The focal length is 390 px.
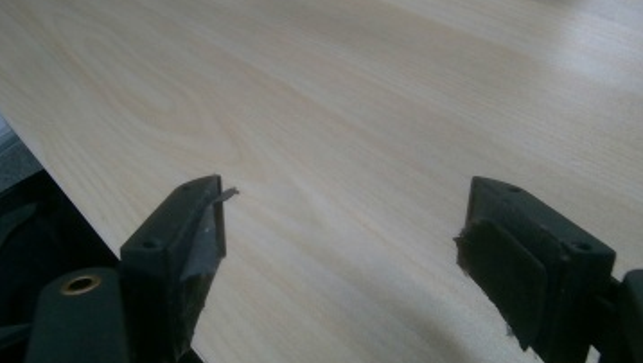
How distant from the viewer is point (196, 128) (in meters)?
0.19

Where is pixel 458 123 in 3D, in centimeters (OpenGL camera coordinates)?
(5.9, 2.5, -17.0)

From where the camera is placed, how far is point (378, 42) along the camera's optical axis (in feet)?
0.67

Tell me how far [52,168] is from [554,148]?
226mm

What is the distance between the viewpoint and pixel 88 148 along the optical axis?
7.46 inches

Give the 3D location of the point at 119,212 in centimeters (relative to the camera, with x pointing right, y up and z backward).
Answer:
(-8.8, -1.4, -16.7)

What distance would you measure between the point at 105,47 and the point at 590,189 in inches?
10.31

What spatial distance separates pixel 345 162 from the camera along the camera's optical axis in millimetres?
166

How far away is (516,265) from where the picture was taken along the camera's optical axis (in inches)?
3.05

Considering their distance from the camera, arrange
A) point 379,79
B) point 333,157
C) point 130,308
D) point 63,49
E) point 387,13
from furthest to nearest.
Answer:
point 63,49, point 387,13, point 379,79, point 333,157, point 130,308

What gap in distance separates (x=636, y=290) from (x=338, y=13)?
199mm

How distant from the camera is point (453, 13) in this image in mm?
209

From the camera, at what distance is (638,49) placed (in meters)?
0.18

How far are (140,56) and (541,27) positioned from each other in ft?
0.71

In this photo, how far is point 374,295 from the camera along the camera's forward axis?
0.445ft

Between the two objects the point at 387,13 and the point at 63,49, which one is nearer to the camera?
the point at 387,13

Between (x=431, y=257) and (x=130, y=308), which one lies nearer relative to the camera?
(x=130, y=308)

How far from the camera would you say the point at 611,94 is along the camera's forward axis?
0.553 feet

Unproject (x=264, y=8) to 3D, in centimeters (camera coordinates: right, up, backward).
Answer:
(-3.4, 10.5, -23.3)

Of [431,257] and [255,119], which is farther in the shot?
[255,119]

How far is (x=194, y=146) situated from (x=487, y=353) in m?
0.14

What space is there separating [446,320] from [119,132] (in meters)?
0.17

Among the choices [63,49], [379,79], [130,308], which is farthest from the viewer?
[63,49]
